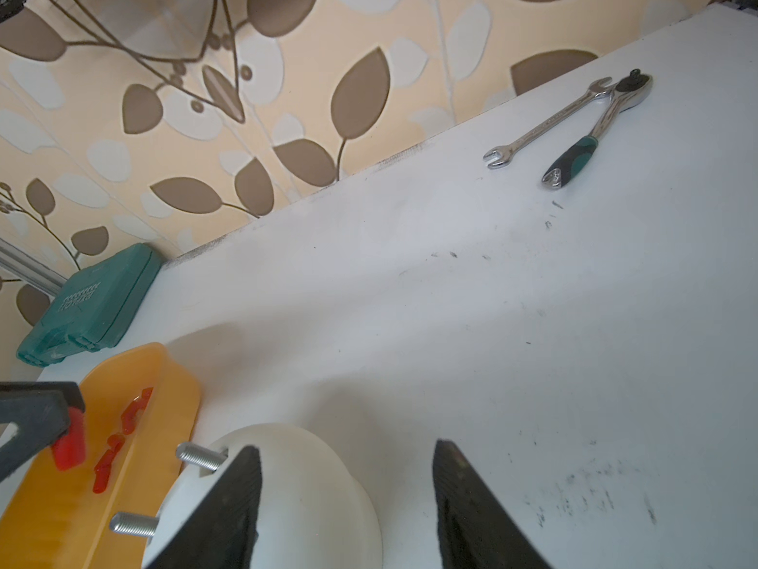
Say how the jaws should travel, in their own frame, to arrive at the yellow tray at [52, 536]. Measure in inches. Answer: left 11.9 inches; down 11.2 inches; forward 4.9 inches
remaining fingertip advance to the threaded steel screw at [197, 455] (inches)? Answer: 1.8 inches
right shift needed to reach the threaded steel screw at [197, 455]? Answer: nope
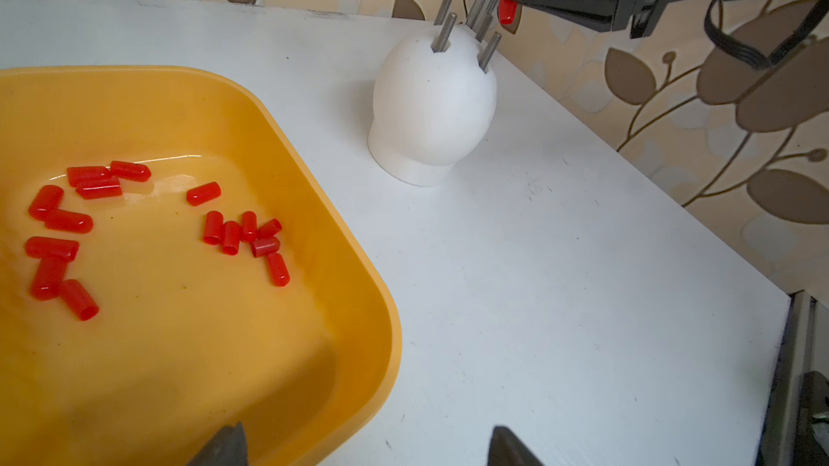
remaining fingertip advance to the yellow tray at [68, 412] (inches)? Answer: 1.8 inches
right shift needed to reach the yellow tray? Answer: nope
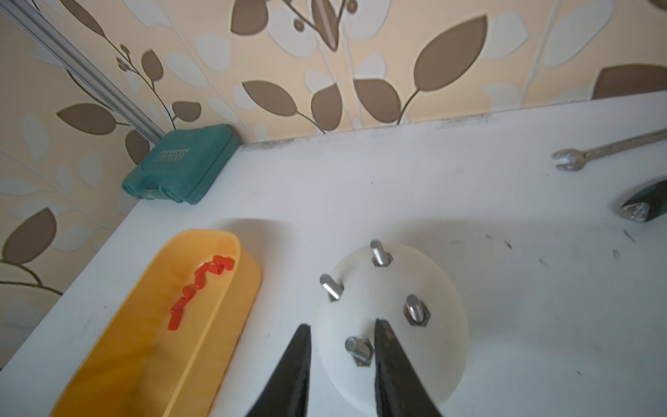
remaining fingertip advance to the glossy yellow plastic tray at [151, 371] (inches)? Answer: 4.9 inches
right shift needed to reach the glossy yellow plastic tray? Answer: nope
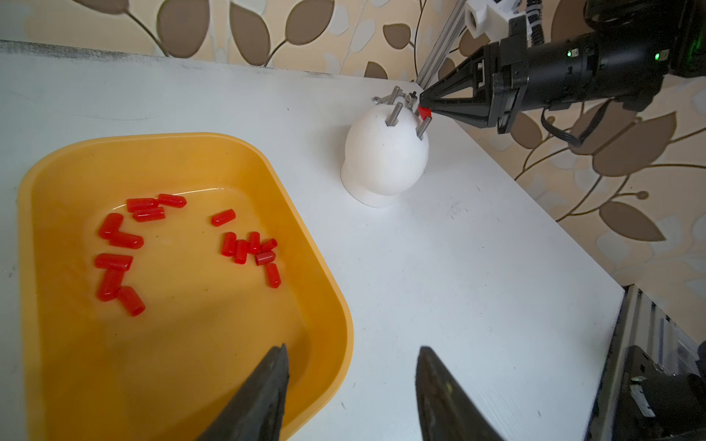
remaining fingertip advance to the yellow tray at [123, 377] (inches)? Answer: 1.8 inches
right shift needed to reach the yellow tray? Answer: nope
